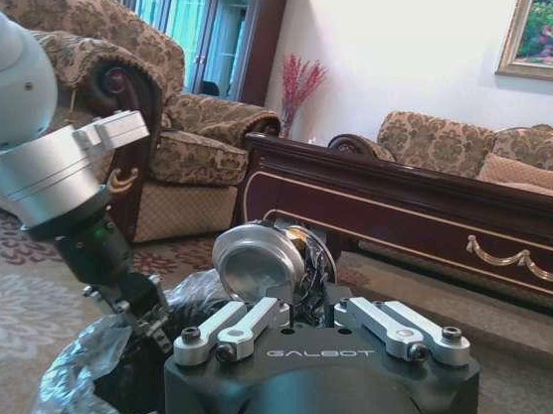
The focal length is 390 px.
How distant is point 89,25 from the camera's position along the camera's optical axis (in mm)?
1652

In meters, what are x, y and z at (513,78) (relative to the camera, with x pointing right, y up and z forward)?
(1.658, 0.898, 2.650)

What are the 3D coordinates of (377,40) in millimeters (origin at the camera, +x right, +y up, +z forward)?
(804, 1334, 3065)

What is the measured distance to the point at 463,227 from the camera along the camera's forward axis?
0.884 m

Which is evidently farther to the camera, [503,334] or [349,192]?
[503,334]

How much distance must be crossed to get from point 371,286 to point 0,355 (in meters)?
1.315

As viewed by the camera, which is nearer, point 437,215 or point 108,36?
point 437,215

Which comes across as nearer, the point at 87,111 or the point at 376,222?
the point at 376,222

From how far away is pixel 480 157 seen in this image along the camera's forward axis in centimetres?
247.9

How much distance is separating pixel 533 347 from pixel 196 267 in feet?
4.076

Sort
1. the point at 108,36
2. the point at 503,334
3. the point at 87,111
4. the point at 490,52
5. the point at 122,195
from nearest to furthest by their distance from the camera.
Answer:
the point at 87,111
the point at 122,195
the point at 503,334
the point at 108,36
the point at 490,52

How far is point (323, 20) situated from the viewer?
128.39 inches

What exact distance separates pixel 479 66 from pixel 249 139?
2.405 metres

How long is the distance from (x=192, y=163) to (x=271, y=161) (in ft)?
1.535

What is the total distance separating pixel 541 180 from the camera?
2.263 m

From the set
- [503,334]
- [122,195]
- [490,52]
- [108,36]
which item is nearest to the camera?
[122,195]

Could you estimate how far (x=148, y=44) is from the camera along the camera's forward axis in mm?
1969

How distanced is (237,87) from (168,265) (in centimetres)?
216.7

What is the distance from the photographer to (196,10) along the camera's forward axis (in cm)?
341.9

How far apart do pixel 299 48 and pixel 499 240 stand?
2.919 meters

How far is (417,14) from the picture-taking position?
9.588 ft

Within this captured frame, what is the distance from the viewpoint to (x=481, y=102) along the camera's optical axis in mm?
2745

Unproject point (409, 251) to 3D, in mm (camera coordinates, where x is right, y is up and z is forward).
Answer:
(326, -110, 948)
